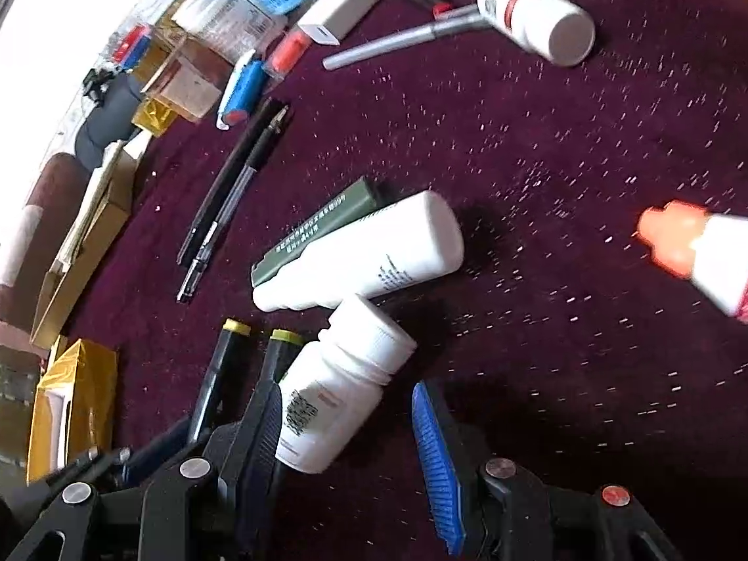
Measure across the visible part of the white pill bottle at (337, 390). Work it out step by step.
Physical size ≈ 3.2 cm
Endpoints: (295, 359), (370, 415)
Size in the image = √((370 − 295)² + (415 − 359)²) = 94 px
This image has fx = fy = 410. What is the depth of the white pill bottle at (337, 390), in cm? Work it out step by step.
Depth = focal length × physical size / size in the image = 410 × 3.2 / 94 = 14.0 cm
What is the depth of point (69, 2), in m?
1.043
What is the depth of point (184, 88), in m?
0.370
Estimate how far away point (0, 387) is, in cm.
223.0
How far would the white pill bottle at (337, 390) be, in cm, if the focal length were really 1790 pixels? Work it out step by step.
Depth = focal length × physical size / size in the image = 1790 × 3.2 / 94 = 60.9 cm
